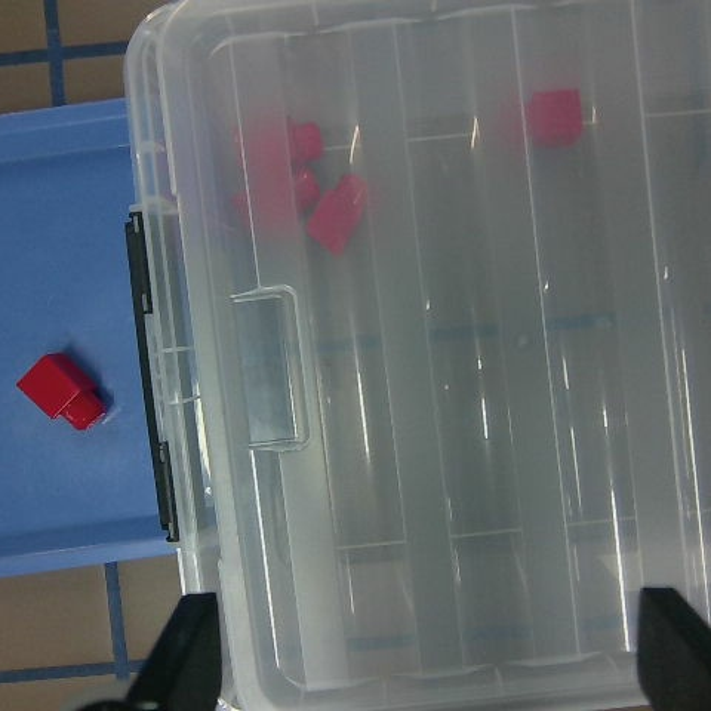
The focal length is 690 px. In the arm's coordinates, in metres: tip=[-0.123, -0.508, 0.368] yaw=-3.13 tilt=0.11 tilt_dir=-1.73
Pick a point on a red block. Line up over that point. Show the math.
Red block: at (57, 384)
Spot straight below the gripper: (383, 431)
Error right in the picture ≈ -0.234 m
Error up in the picture ≈ 0.042 m
Picture right, in the arm's axes = (cos(yaw), sin(yaw)) = (cos(-3.13), sin(-3.13)) = (-1.000, -0.012)
Picture up, in the arm's axes = (-sin(yaw), cos(yaw)) = (0.012, -1.000)
Move = error right * picture right + error up * picture up = -0.234 * (-1.000, -0.012) + 0.042 * (0.012, -1.000) = (0.235, -0.039) m
Goal = tip + move = (-0.123, -0.508) + (0.235, -0.039) = (0.112, -0.547) m
Distance to move = sqrt(0.235^2 + (-0.039)^2) = 0.238 m
Lined up to begin with (within 0.02 m)? 0.238 >= 0.02, so no
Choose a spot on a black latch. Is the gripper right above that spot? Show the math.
Black latch: at (141, 295)
Spot straight below the gripper: (383, 431)
Error right in the picture ≈ -0.123 m
Error up in the picture ≈ 0.089 m
Picture right, in the arm's axes = (cos(yaw), sin(yaw)) = (cos(-3.13), sin(-3.13)) = (-1.000, -0.012)
Picture up, in the arm's axes = (-sin(yaw), cos(yaw)) = (0.012, -1.000)
Move = error right * picture right + error up * picture up = -0.123 * (-1.000, -0.012) + 0.089 * (0.012, -1.000) = (0.124, -0.088) m
Goal = tip + move = (-0.123, -0.508) + (0.124, -0.088) = (0.001, -0.596) m
Distance to move = sqrt(0.124^2 + (-0.088)^2) = 0.152 m
Lined up (within 0.02 m)? 0.152 >= 0.02, so no
